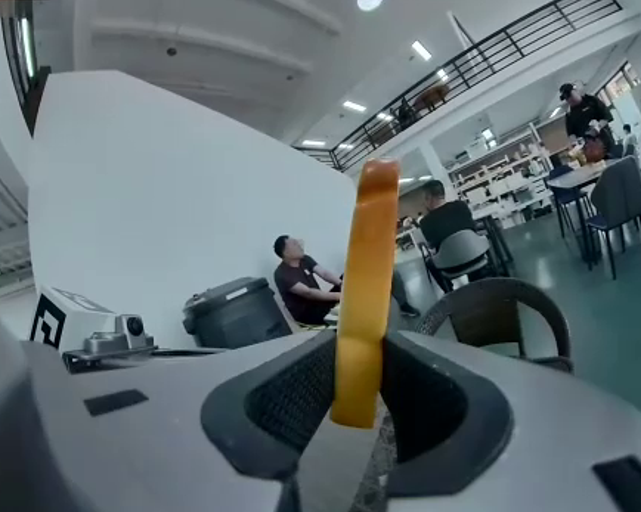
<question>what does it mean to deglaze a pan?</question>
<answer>Loosening browned bits with liquid</answer>
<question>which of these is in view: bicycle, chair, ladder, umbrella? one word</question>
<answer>Chair</answer>
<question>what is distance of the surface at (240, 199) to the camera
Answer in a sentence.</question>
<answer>From the viewpoint of this photo, the surface at (240, 199) is 2.25 metres away.</answer>
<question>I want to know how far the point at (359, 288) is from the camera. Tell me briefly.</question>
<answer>The point at (359, 288) is at a depth of 0.11 metres.</answer>
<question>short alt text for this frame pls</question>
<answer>Gripper holding an orange-yellow strip indoors</answer>
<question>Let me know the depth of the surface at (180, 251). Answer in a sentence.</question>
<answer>The estimated depth of the surface at (180, 251) from the camera is 1.78 metres.</answer>
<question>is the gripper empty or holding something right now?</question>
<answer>Holding something</answer>
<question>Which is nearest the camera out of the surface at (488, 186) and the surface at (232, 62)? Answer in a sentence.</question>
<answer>Of the surface at (488, 186) and the surface at (232, 62), the shallower in depth is the surface at (488, 186).</answer>
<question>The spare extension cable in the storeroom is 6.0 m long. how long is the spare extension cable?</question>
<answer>6.0 m</answer>
